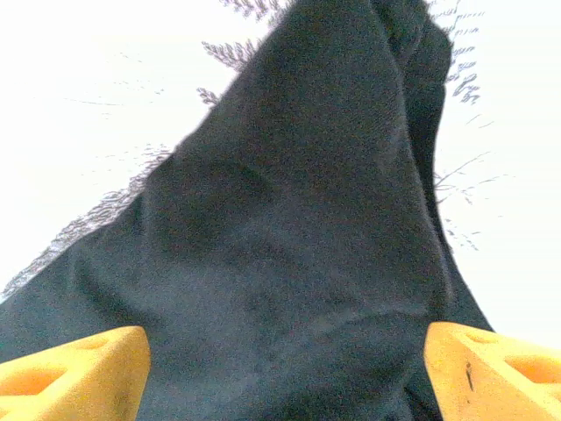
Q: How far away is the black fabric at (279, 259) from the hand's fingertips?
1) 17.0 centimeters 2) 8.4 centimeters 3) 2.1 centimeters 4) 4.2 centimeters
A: 4
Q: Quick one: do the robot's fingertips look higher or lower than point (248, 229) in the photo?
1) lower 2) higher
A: 1
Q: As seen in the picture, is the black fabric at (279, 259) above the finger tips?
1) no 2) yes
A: 2
